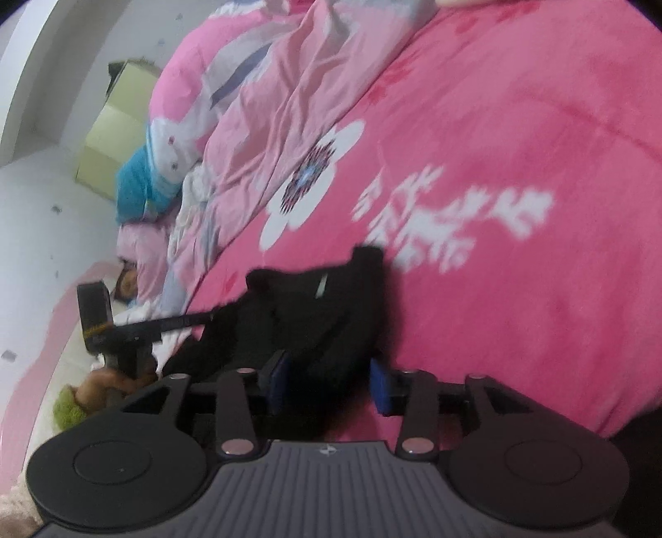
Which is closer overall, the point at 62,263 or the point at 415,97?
the point at 415,97

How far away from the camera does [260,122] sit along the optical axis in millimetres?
578

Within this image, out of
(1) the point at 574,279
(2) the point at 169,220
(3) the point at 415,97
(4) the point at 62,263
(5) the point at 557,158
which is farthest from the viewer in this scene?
(4) the point at 62,263

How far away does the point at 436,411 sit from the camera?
0.244 ft

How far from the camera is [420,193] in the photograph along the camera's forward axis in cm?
19.5

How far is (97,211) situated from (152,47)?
4.744 ft

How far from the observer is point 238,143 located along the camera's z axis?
609 mm

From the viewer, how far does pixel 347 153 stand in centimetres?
36.5

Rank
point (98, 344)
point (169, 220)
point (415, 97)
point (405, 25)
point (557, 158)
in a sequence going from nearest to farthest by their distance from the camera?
point (557, 158) → point (98, 344) → point (415, 97) → point (405, 25) → point (169, 220)

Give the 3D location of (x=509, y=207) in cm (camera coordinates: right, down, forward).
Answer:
(8.9, -3.8, 13.1)

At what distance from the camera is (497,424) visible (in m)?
0.061

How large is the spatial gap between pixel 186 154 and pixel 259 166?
0.391 meters

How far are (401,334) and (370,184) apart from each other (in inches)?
6.31

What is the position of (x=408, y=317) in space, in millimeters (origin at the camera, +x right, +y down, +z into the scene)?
(42, 17, 157)

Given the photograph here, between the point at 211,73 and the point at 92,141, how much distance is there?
183.6cm

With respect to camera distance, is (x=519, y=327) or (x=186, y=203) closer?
(x=519, y=327)

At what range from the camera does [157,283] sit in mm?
974

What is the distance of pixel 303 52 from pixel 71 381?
1.473 m

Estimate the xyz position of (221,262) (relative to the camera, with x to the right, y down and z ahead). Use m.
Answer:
(-0.241, -0.049, 0.669)

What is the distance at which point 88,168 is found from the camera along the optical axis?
1.764 metres

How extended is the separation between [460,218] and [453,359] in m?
0.078

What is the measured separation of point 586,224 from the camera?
93 mm

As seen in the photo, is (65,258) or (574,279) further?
(65,258)
